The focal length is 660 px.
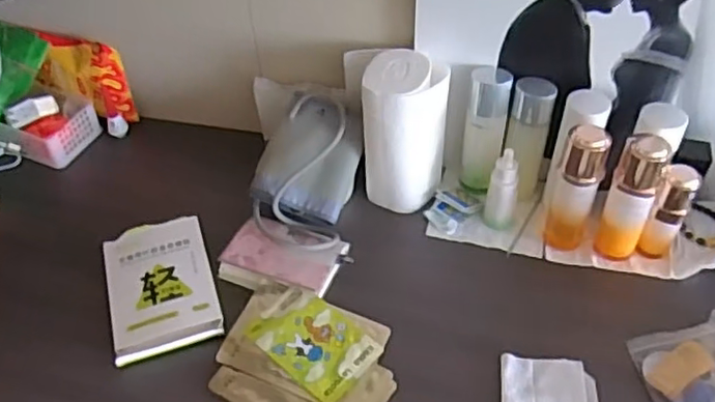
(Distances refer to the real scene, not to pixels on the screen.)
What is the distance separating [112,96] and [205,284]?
357 millimetres

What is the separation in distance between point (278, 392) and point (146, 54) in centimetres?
51.9

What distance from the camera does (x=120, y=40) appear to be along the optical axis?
2.952ft

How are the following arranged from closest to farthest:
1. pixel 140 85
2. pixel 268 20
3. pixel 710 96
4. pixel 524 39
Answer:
pixel 524 39
pixel 268 20
pixel 140 85
pixel 710 96

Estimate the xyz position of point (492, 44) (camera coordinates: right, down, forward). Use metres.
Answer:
(0.151, -0.177, 0.746)

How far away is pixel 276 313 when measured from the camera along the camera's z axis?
0.728m

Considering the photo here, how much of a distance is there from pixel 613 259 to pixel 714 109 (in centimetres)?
48.4

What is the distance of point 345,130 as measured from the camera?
2.637ft

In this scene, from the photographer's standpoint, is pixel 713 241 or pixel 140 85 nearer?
pixel 713 241

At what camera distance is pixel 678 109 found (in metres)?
0.715

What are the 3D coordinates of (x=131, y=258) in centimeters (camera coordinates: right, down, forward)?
(-27.5, 7.0, 77.8)

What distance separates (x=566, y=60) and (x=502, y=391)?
14.37 inches

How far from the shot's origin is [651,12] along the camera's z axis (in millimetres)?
680

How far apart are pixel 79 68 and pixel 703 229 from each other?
853 mm

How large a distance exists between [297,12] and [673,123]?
0.442 metres

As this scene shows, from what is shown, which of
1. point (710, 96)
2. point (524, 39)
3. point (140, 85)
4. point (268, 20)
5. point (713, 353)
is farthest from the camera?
point (710, 96)

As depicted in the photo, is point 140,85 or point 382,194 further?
point 140,85

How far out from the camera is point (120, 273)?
0.767m

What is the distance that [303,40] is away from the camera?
831mm

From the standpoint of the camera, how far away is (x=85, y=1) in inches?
34.12

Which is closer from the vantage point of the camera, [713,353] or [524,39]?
[713,353]

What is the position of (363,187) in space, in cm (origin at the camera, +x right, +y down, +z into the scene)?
(0.6, -1.9, 88.4)

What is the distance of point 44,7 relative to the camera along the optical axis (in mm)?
884
